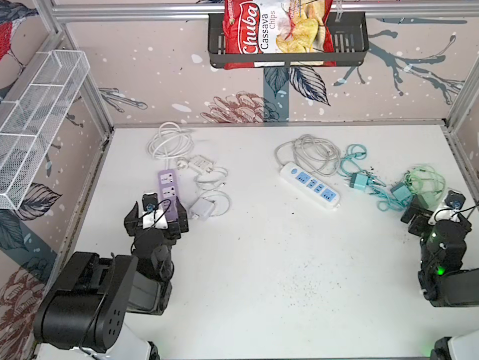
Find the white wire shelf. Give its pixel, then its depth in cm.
(4, 172), 72.1 cm
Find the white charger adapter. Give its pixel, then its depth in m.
(201, 162), 1.111 m
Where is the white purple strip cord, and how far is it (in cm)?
(174, 143), 119.1 cm
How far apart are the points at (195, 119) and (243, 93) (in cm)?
20.4
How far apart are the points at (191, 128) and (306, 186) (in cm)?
45.4
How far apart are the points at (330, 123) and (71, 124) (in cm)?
84.3
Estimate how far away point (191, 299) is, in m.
0.877
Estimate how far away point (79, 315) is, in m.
0.451
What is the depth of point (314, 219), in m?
1.009
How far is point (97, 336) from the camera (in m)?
0.447
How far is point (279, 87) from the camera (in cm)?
119.6
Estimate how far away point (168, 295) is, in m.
0.733
